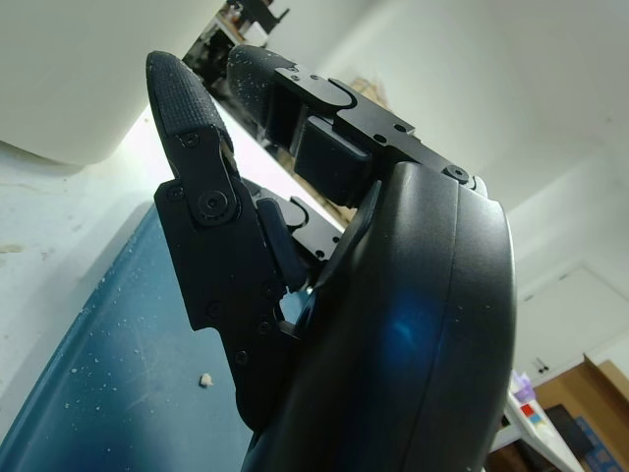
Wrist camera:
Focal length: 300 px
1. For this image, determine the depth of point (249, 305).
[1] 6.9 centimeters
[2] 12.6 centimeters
[1]
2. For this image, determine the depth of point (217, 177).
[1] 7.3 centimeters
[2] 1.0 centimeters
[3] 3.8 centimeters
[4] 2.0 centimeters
[1]
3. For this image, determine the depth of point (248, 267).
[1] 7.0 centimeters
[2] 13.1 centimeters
[1]
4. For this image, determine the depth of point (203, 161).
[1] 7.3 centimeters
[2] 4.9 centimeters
[1]
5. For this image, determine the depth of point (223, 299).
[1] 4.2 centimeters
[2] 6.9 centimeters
[2]
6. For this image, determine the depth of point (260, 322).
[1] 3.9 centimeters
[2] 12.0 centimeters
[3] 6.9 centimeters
[3]
